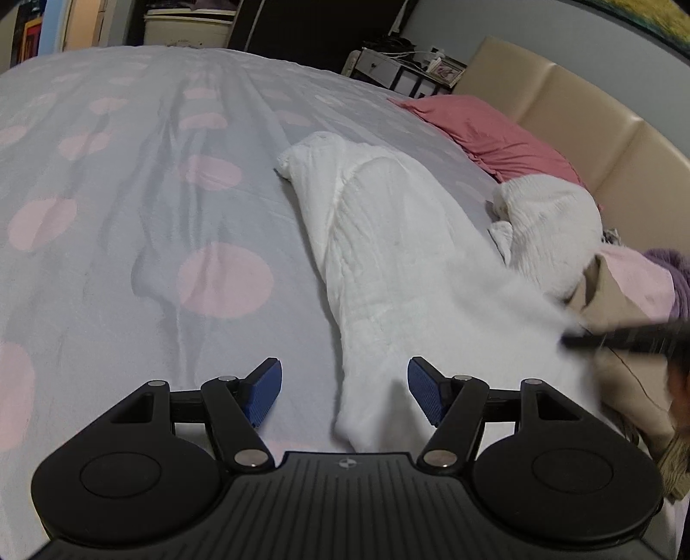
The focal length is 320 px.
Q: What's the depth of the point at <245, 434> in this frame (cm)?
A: Approx. 6.8 cm
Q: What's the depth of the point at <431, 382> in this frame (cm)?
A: Approx. 11.0 cm
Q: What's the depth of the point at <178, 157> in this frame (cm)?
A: Approx. 27.7 cm
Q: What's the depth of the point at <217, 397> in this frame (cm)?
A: Approx. 8.5 cm
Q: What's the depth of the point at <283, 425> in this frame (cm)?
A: Approx. 14.7 cm
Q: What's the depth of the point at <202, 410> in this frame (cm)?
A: Approx. 8.6 cm
